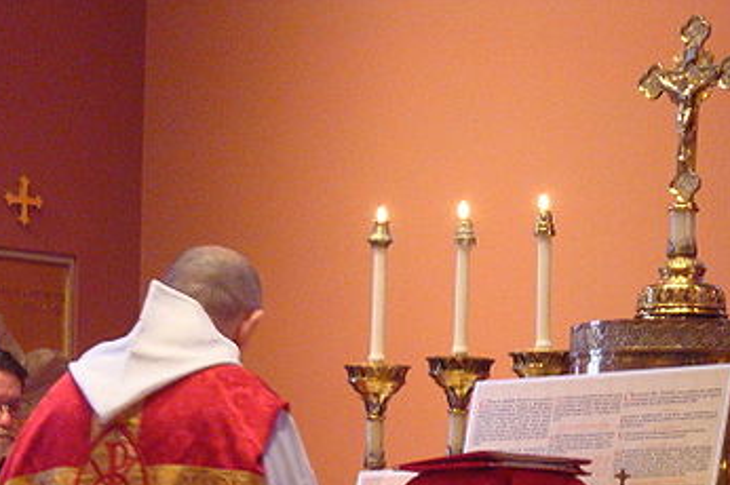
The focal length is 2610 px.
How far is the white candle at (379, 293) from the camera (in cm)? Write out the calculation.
Opposite edges: (380, 205), (379, 363)
True size ≈ 30.1 cm
Size in pixels = √((380 − 379)² + (363 − 205)²) = 158 px
Depth = focal length × true size ÷ size in pixels = 2610 × 30.1 ÷ 158 = 497.2 cm
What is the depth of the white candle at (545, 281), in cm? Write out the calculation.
Opposite edges: (545, 194), (543, 350)
True size ≈ 29.7 cm
Size in pixels = √((545 − 543)² + (350 − 194)²) = 156 px
Depth = focal length × true size ÷ size in pixels = 2610 × 29.7 ÷ 156 = 496.9 cm
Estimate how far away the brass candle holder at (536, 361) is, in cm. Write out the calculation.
Opposite edges: (510, 365), (569, 361)
True size ≈ 11.2 cm
Size in pixels = √((569 − 510)² + (365 − 361)²) = 59 px
Depth = focal length × true size ÷ size in pixels = 2610 × 11.2 ÷ 59 = 495.5 cm
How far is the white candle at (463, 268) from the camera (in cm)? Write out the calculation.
Opposite edges: (465, 200), (461, 356)
True size ≈ 29.7 cm
Size in pixels = √((465 − 461)² + (356 − 200)²) = 156 px
Depth = focal length × true size ÷ size in pixels = 2610 × 29.7 ÷ 156 = 496.9 cm
